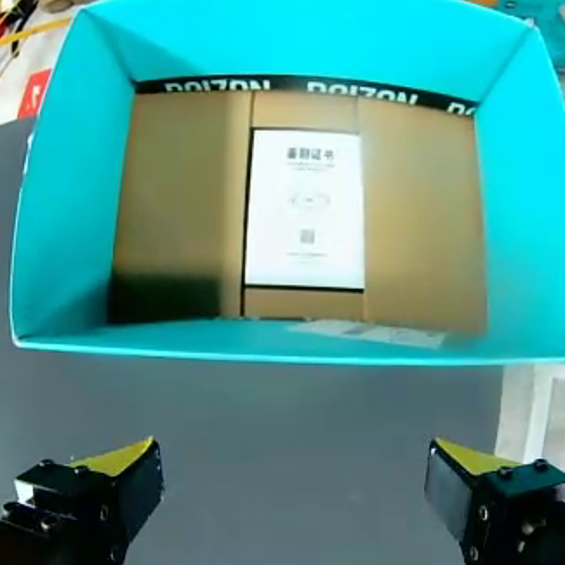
width of the card at column 305, row 211 in scene - 11.4 centimeters.
the card at column 305, row 211 → the teal box at column 72, row 167 length - 22.0 centimeters.
more distant of the card at column 305, row 211 / the teal box at column 72, row 167 - The card.
